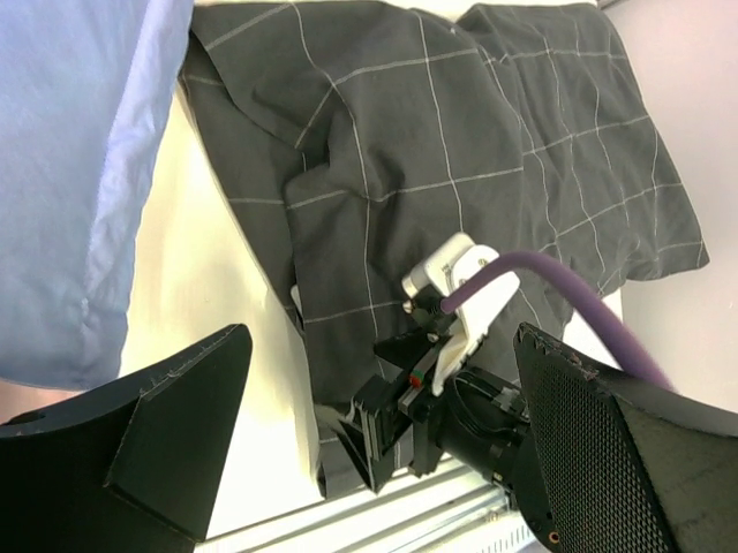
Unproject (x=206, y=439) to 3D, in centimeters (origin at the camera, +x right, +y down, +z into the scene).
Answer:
(-4.1, 4.2, 11.5)

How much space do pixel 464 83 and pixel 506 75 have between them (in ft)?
0.244

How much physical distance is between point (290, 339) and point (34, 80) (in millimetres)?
249

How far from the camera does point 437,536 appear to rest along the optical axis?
17.44 inches

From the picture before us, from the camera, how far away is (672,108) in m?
0.736

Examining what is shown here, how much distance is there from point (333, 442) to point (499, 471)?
0.152m

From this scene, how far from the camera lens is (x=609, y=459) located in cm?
8.5

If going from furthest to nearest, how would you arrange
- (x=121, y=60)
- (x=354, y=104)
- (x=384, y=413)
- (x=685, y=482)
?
1. (x=354, y=104)
2. (x=384, y=413)
3. (x=121, y=60)
4. (x=685, y=482)

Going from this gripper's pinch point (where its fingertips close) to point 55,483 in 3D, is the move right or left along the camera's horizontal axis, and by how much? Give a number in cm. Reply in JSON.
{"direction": "left", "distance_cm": 4.5}

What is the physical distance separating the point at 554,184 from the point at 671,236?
0.286 metres

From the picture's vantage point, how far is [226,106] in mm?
333

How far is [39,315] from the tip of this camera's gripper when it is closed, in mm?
111

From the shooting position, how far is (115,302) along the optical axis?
20.9 centimetres

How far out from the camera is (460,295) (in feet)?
0.682

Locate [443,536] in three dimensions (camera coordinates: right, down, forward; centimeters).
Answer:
(7.7, 26.3, 44.8)

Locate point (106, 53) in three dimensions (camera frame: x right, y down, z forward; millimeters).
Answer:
(-103, -88, 178)

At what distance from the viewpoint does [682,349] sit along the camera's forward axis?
721 millimetres

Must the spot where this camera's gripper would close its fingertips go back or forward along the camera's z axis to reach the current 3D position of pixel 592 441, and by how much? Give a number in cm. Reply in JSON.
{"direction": "back", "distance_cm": 5.7}

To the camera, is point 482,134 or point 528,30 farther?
point 528,30

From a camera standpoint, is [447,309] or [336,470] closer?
[447,309]

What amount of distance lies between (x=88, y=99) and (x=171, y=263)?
0.154 meters

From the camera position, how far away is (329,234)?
1.209ft

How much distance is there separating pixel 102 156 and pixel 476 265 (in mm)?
177

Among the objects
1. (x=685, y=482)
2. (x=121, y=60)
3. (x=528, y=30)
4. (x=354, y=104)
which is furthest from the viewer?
(x=528, y=30)

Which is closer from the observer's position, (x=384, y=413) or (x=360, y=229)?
(x=384, y=413)

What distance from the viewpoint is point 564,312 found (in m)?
0.494

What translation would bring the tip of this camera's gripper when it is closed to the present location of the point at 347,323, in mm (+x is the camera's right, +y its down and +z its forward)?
(-17, 20, 220)
